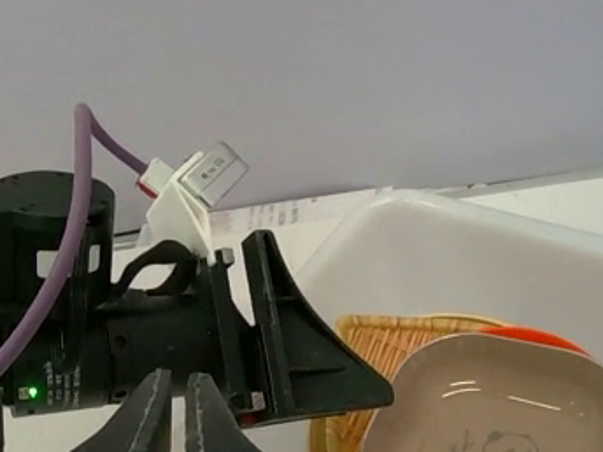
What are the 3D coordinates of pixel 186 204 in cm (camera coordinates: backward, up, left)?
(-36.0, 1.1, 6.1)

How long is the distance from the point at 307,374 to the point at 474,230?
22.6cm

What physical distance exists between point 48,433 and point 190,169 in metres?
0.422

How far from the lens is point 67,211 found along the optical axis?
295mm

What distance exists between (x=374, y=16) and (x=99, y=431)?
60.2cm

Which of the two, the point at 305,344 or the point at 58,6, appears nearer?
the point at 305,344

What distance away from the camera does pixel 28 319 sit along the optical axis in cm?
27.7

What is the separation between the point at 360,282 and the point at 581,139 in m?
0.304

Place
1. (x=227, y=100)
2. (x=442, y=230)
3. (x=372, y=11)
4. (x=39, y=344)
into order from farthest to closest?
(x=227, y=100), (x=372, y=11), (x=442, y=230), (x=39, y=344)

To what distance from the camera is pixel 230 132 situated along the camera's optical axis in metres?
0.764

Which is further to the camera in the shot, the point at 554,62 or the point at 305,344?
the point at 554,62

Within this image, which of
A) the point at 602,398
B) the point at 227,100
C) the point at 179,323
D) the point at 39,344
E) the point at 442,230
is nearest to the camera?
the point at 39,344

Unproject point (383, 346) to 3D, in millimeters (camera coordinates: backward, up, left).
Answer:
(-526, -91, -61)

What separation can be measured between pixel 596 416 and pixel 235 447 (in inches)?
15.73

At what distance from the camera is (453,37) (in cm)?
66.0

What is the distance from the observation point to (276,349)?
33.6cm

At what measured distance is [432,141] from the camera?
2.438 feet

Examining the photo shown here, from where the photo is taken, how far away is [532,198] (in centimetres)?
70.1

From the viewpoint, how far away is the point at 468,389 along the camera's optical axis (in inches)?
18.83

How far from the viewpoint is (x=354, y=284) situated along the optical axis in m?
0.554

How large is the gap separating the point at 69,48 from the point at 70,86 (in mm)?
47

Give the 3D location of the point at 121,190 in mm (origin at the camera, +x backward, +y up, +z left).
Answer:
(-848, 45, 225)
